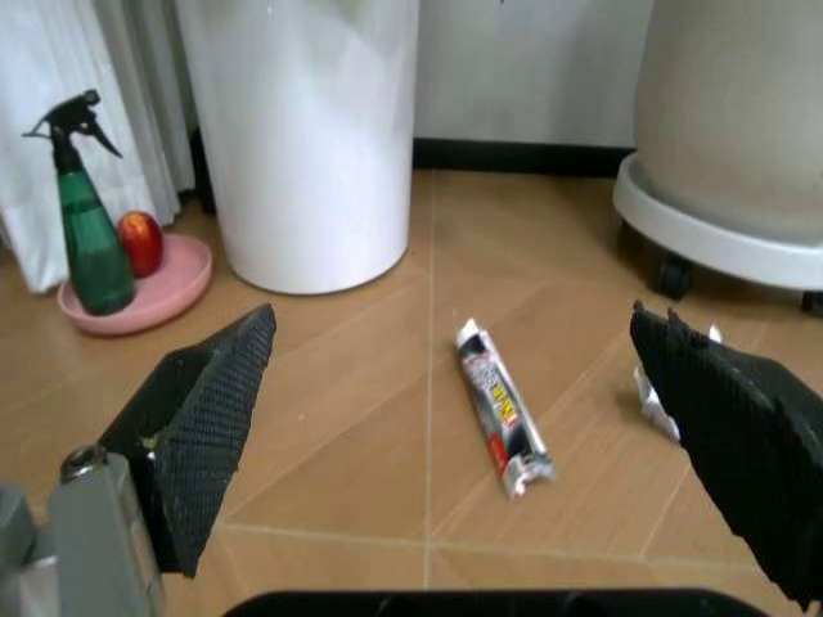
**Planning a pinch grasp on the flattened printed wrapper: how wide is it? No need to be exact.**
55 millimetres

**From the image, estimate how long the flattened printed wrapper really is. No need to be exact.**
193 millimetres

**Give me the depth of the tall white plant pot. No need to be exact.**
558 millimetres

